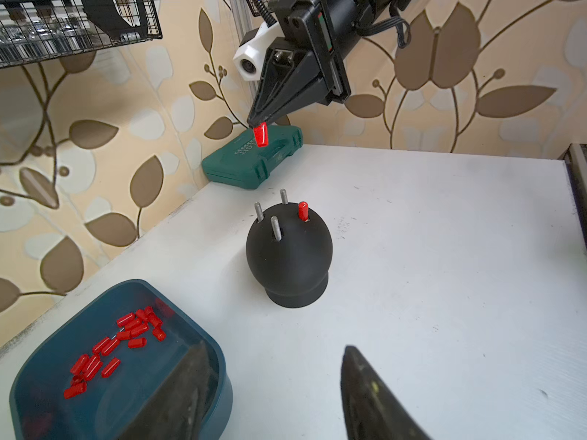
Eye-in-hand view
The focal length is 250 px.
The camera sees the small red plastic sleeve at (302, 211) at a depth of 295 millimetres.
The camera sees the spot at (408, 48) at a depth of 549 millimetres.
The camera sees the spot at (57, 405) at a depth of 273 millimetres.
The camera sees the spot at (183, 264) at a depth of 442 millimetres.
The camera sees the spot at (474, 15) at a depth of 477 millimetres.
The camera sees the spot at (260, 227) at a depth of 305 millimetres.
